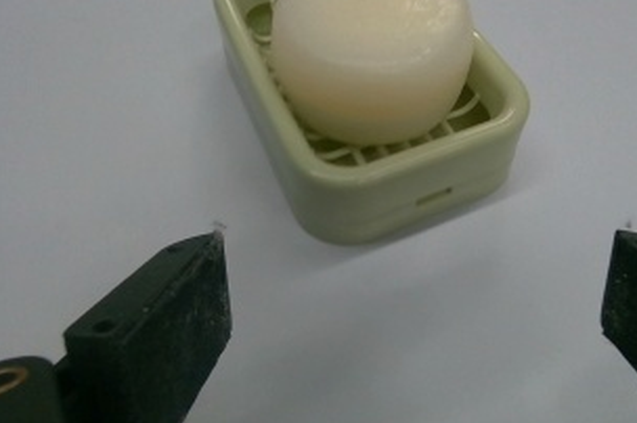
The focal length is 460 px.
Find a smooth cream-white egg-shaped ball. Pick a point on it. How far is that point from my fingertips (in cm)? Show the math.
Where the fingertips would meet: pixel (407, 258), depth ≈ 11.4 cm
Smooth cream-white egg-shaped ball: pixel (374, 34), depth ≈ 13.9 cm
Forward = object depth − fingertip depth = 13.9 − 11.4 = 2.5 cm
Right of the fingertips ≈ -0.8 cm
Down from the fingertips ≈ -6.7 cm
Straight-line distance = √(forward² + right² + down²) = √(2.5² + (-0.8)² + (-6.7)²) = 7.2 cm
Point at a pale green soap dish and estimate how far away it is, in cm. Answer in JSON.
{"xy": [363, 191], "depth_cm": 13.7}
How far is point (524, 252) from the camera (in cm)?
15.8
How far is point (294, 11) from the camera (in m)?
0.144
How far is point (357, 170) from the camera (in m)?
0.135
